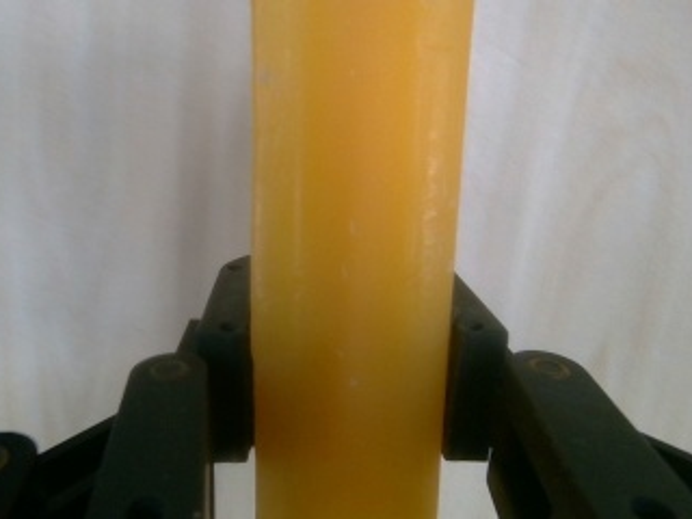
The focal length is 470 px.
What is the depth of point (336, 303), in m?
0.070
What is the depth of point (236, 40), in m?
0.156
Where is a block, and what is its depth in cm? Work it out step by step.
Pixel: (357, 217)
Endpoints: (251, 259), (453, 259)
Size in the image = 453 - 251 = 202 px
Real size ≈ 3.2 cm
Distance = focal length * real size / size in the image = 470 * 3.2 / 202 = 7.4 cm
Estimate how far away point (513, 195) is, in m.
0.166
